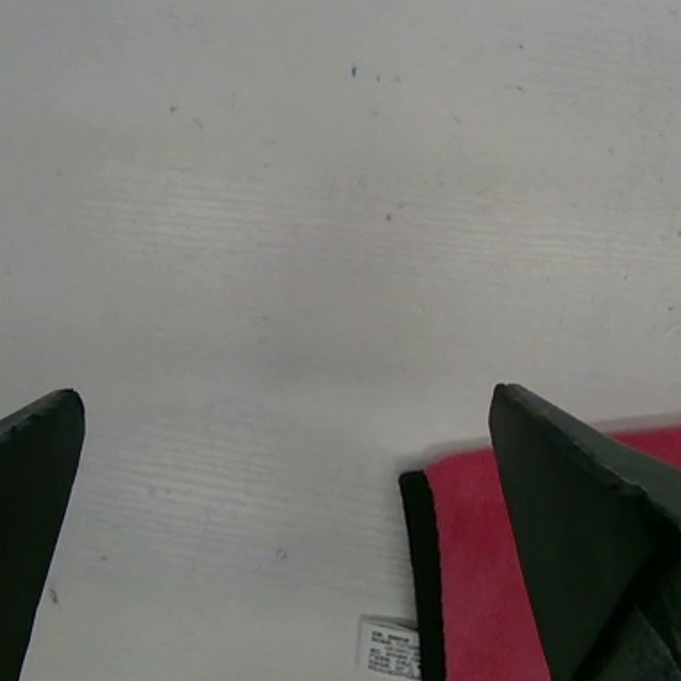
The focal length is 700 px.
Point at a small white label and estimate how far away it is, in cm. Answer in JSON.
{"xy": [388, 644], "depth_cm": 28.0}
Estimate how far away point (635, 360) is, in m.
0.281
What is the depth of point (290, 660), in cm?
28.1
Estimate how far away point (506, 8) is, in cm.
29.0
